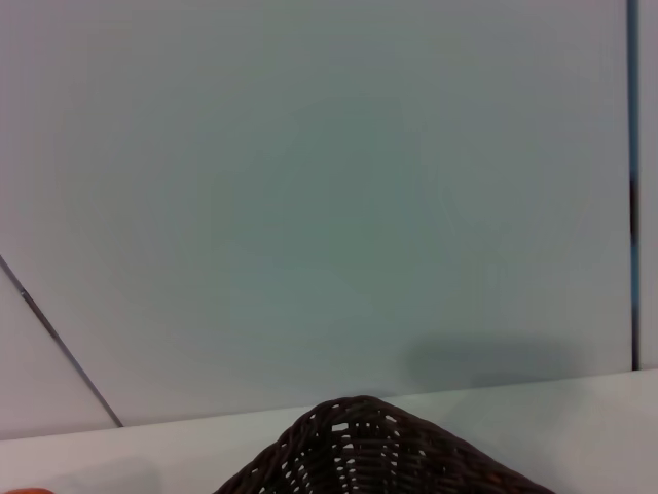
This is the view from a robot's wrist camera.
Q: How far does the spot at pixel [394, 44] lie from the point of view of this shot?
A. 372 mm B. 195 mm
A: A. 372 mm
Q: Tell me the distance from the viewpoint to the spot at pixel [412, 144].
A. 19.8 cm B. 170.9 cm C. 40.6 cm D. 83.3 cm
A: C. 40.6 cm
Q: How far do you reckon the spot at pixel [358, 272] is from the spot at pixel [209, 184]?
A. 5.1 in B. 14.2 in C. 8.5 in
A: A. 5.1 in
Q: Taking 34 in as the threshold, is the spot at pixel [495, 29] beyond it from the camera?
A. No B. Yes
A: A. No
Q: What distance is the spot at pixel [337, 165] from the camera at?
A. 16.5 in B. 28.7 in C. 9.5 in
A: A. 16.5 in
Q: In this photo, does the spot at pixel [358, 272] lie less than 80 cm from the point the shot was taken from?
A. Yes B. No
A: A. Yes
